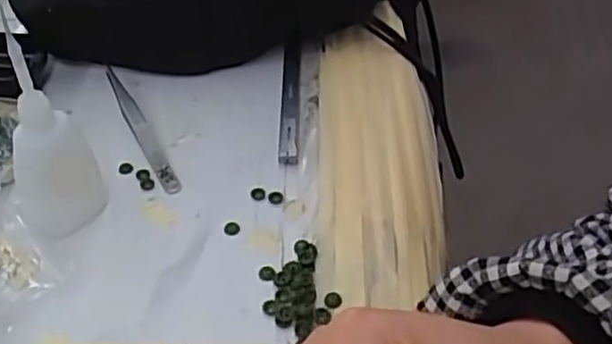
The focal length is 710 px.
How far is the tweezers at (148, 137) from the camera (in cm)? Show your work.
Edge pixels: (107, 65), (176, 193)
Real span across the view ≈ 9.1 cm
Span in the image = √((176 − 107)² + (193 − 65)²) = 145 px
Depth = focal length × real span ÷ span in the image = 710 × 9.1 ÷ 145 = 44.6 cm
